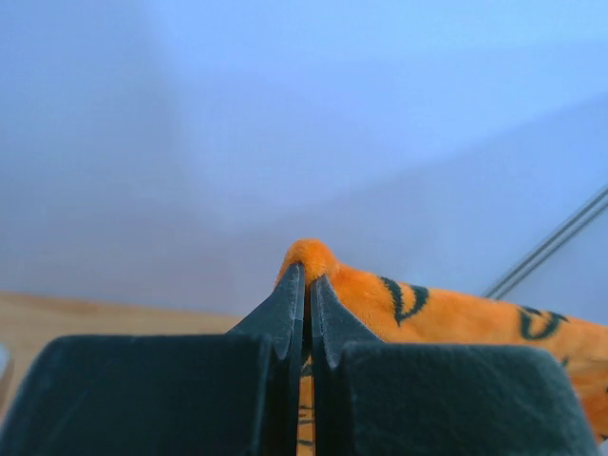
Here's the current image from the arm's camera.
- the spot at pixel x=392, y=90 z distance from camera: 50.5 centimetres
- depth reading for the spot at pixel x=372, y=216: 65.1 centimetres
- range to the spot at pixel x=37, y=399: 3.1 centimetres
